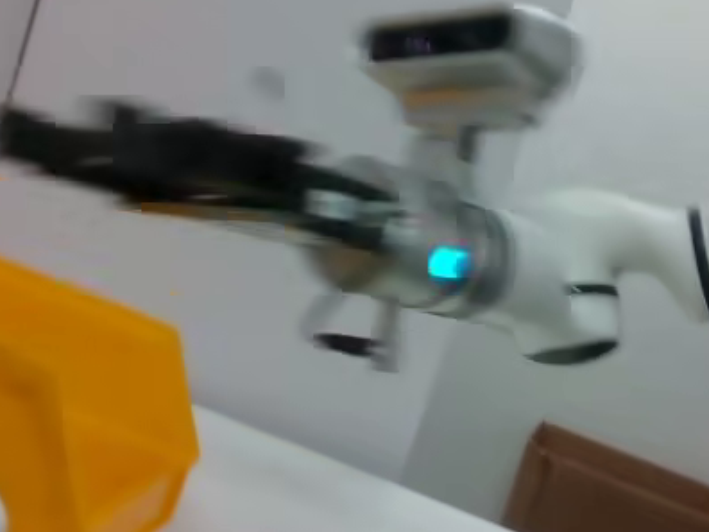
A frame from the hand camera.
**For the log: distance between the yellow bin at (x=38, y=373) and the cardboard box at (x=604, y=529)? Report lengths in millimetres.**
roughly 2531 mm

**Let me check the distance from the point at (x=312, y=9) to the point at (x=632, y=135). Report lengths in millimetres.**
roughly 2299 mm

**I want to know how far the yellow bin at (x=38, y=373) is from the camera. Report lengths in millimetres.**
roughly 439 mm

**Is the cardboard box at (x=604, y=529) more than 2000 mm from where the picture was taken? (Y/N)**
Y

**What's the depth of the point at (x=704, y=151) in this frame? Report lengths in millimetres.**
roughly 3005 mm

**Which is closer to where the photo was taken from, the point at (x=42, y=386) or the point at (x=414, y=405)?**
the point at (x=42, y=386)

